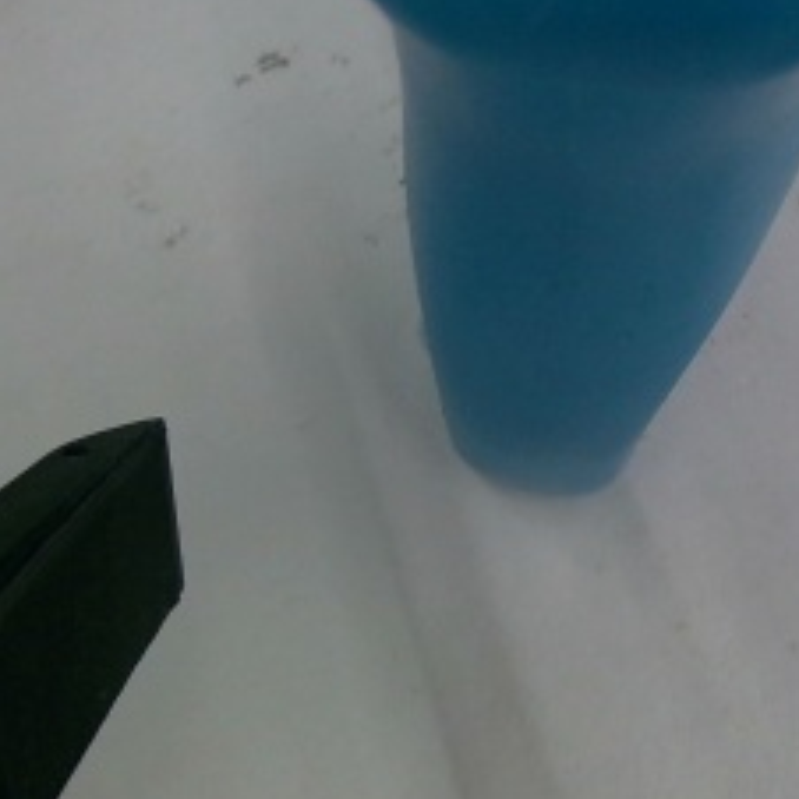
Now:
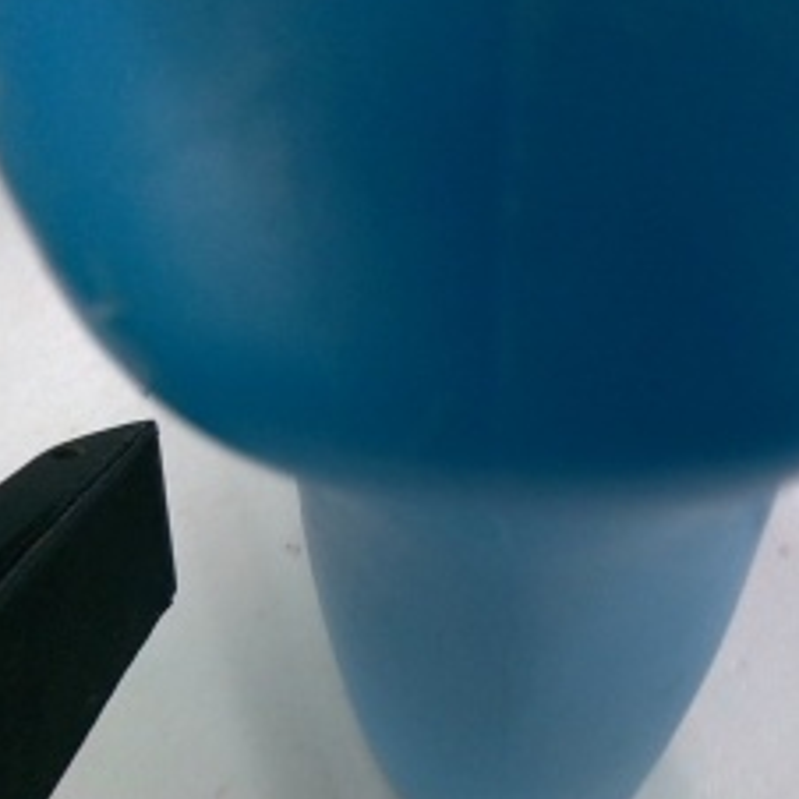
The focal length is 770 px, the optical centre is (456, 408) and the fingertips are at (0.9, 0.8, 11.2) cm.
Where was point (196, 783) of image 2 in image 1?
[284, 416]
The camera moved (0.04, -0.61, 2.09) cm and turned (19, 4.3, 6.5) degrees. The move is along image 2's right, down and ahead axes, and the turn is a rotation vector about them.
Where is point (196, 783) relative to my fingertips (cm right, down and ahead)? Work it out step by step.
Same point in image 1: (284, 416)
Lens distortion: small
Without the rotation = (284, 416) rotated by (-19, -4.3, -6.5) degrees = (226, 710)
Parallax in y = 710 − 783 = -73 px
Pixels from centre = 710 − 408 = 302 px
Depth = (focal length × move down − pixels from centre × move ahead) / parallax = (770 × (-0.61) − 302 × 2.09) / (-73) = (-469.7 − 631.18) / (-73) = -1100.88 / (-73) = 15.1 cm
Right of the camera = (x − centre x) × depth / focal length = (196 − 456) × 15.1 / 770 = -5.1 cm
Down from the camera = (y − centre y) × depth / focal length = (783 − 408) × 15.1 / 770 = 7.4 cm
From the fingertips = (right, down, depth) − fingertips = (-5.1, 7.4, 15.1) − (0.9, 0.8, 11.2) = (-6.0, 6.6, 3.9) cm
Would the fingertips close on that exact spot? no
